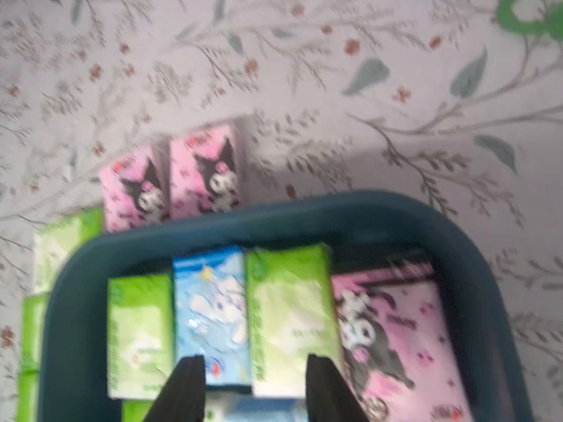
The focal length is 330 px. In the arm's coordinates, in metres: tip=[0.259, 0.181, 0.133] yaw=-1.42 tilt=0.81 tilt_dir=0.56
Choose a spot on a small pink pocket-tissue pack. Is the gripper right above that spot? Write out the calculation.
Small pink pocket-tissue pack: pixel (402, 375)
Spot straight below the gripper: (321, 335)
Offset right in the picture ≈ 0.037 m
Offset up in the picture ≈ -0.015 m
Picture right, in the arm's axes = (cos(yaw), sin(yaw)) = (cos(-1.42), sin(-1.42)) = (0.150, -0.989)
Picture up, in the arm's axes = (-sin(yaw), cos(yaw)) = (0.989, 0.150)
Move = offset right × picture right + offset up × picture up = 0.037 × (0.150, -0.989) + (-0.015) × (0.989, 0.150) = (-0.009, -0.039) m
Target = tip + move = (0.259, 0.181) + (-0.009, -0.039) = (0.250, 0.142) m
Distance to move = √((-0.009)² + (-0.039)²) = 0.040 m
Lined up (within 0.02 m)? 0.040 ≥ 0.02, so no
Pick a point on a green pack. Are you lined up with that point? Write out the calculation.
Green pack: pixel (293, 314)
Spot straight below the gripper: (321, 335)
Offset right in the picture ≈ -0.015 m
Offset up in the picture ≈ 0.009 m
Picture right, in the arm's axes = (cos(yaw), sin(yaw)) = (cos(-1.42), sin(-1.42)) = (0.150, -0.989)
Picture up, in the arm's axes = (-sin(yaw), cos(yaw)) = (0.989, 0.150)
Move = offset right × picture right + offset up × picture up = -0.015 × (0.150, -0.989) + 0.009 × (0.989, 0.150) = (0.007, 0.016) m
Target = tip + move = (0.259, 0.181) + (0.007, 0.016) = (0.266, 0.197) m
Distance to move = √(0.007² + 0.016²) = 0.017 m
Lined up (within 0.02 m)? 0.017 < 0.02, so yes
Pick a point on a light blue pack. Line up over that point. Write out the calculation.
Light blue pack: pixel (210, 275)
Spot straight below the gripper: (321, 335)
Offset right in the picture ≈ -0.068 m
Offset up in the picture ≈ 0.029 m
Picture right, in the arm's axes = (cos(yaw), sin(yaw)) = (cos(-1.42), sin(-1.42)) = (0.150, -0.989)
Picture up, in the arm's axes = (-sin(yaw), cos(yaw)) = (0.989, 0.150)
Move = offset right × picture right + offset up × picture up = -0.068 × (0.150, -0.989) + 0.029 × (0.989, 0.150) = (0.018, 0.072) m
Target = tip + move = (0.259, 0.181) + (0.018, 0.072) = (0.277, 0.253) m
Distance to move = √(0.018² + 0.072²) = 0.074 m
Already lined up (within 0.02 m)? 0.074 ≥ 0.02, so no
